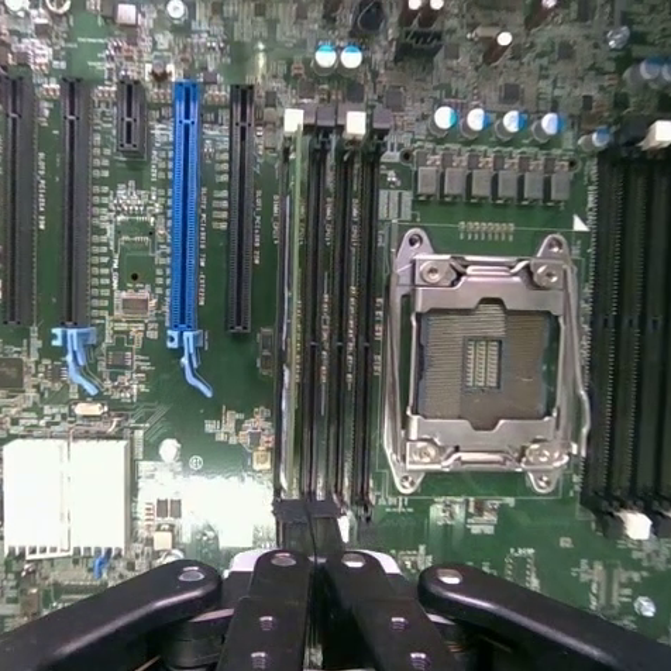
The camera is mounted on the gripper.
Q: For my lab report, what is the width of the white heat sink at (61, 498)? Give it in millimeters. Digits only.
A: 46
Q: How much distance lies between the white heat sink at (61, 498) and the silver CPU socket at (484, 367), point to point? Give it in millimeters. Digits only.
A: 168
